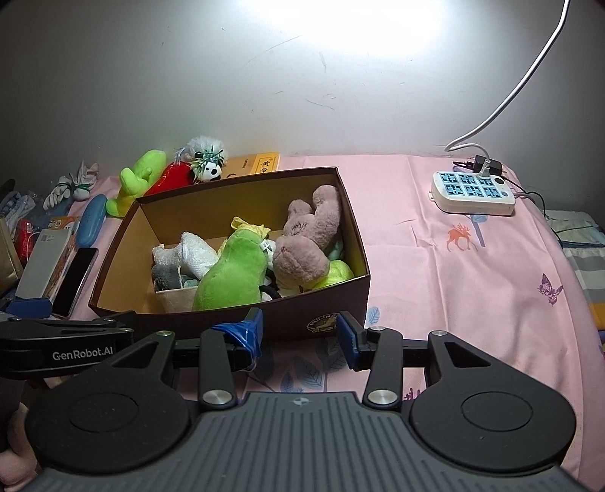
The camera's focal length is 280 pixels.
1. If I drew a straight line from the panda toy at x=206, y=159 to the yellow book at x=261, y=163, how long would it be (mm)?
~127 mm
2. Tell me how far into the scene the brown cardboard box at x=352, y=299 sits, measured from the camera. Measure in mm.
Its depth is about 281 mm.
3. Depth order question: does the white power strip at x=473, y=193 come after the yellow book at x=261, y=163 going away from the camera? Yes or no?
No.
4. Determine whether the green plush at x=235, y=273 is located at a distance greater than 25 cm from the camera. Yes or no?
Yes.
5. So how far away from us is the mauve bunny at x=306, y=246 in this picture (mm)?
332 mm from the camera.
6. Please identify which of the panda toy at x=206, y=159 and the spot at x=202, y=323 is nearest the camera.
Pretty sure it's the spot at x=202, y=323.
